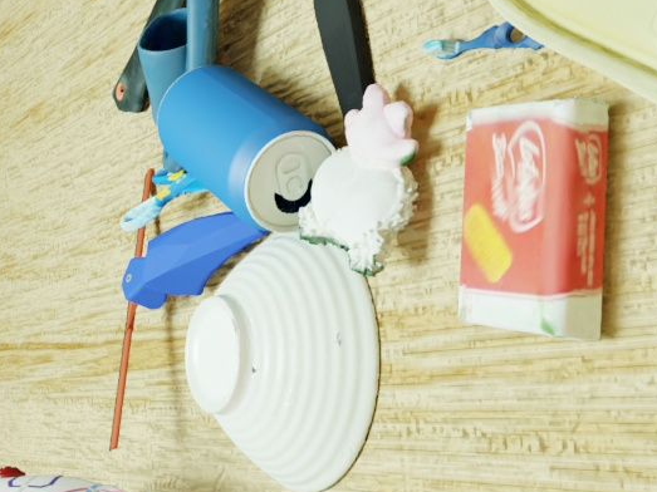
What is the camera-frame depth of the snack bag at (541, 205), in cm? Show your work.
Edge pixels: (540, 101), (531, 333)
Physical size parallel to the image plane ≈ 11.5 cm
Size in the image = √((540 − 531)² + (333 − 101)²) = 232 px
Focal length ≈ 1150 px
Depth = focal length × physical size / size in the image = 1150 × 11.5 / 232 = 57.0 cm
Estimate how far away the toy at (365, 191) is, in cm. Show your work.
Edge pixels: (407, 103), (334, 245)
Physical size parallel to the image plane ≈ 9.6 cm
Size in the image = √((407 − 334)² + (245 − 103)²) = 160 px
Depth = focal length × physical size / size in the image = 1150 × 9.6 / 160 = 69.0 cm
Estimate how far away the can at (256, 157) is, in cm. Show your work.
Edge pixels: (163, 97), (307, 189)
Physical size parallel to the image plane ≈ 11.6 cm
Size in the image = √((307 − 163)² + (189 − 97)²) = 171 px
Depth = focal length × physical size / size in the image = 1150 × 11.6 / 171 = 78.0 cm
